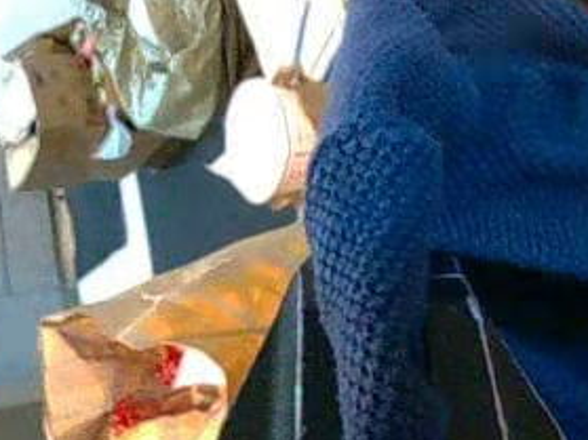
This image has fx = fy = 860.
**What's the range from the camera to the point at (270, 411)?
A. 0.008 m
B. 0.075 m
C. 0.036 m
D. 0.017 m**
B

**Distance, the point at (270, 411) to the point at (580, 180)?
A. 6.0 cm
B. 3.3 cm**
A

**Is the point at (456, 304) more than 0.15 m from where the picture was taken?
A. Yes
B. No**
B

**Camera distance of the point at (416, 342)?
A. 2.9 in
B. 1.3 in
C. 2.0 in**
A

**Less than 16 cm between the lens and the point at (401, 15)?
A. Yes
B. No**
A

